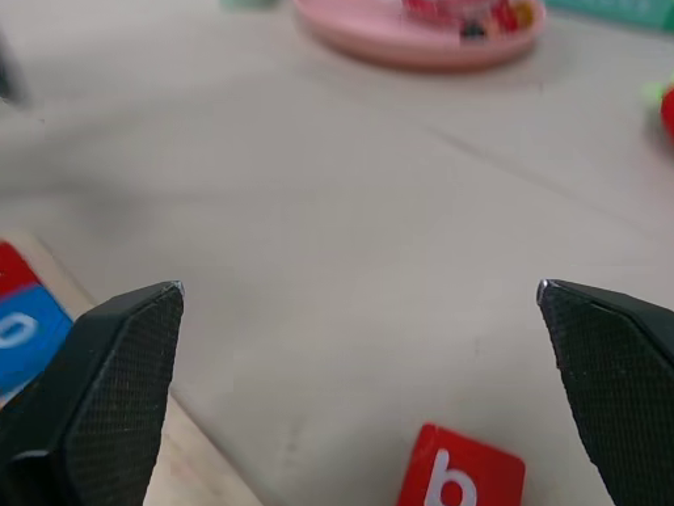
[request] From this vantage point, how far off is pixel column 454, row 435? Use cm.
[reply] About 15.3 cm.
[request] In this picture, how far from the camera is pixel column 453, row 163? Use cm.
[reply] About 26.8 cm.
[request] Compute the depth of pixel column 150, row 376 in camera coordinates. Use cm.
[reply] About 8.1 cm.
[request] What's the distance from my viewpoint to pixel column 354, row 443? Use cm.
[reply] About 15.5 cm.
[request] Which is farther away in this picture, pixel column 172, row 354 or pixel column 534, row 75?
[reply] Pixel column 534, row 75.
